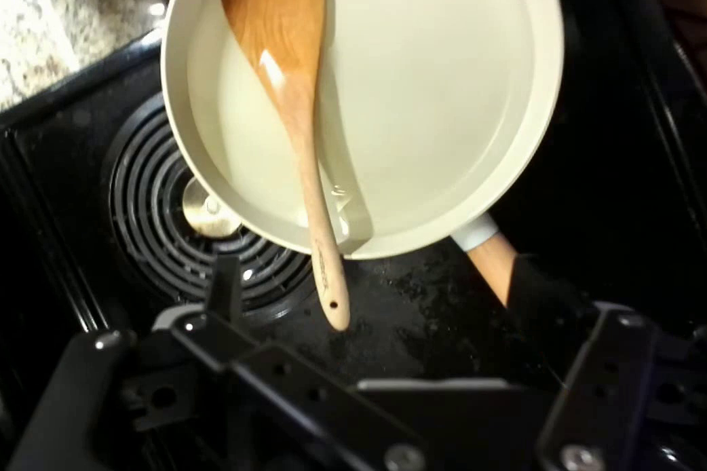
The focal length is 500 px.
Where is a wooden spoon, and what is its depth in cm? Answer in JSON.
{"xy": [274, 10], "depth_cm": 39.4}
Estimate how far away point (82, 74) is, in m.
0.462
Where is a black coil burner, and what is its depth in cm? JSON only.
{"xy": [172, 252], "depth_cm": 46.6}
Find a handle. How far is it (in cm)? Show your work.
Position in the image: (480, 239)
Opposite edges: (478, 270), (511, 246)
Apparent span = √((511 − 478)² + (270 − 246)²) = 41 px
True span ≈ 3.0 cm
Distance from the camera = focal length × true span ÷ apparent span = 500 × 3.0 ÷ 41 = 36.6 cm
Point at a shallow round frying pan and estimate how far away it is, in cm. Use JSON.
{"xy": [440, 72], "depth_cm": 38.9}
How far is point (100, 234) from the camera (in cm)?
48.7
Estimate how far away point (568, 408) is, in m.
0.079
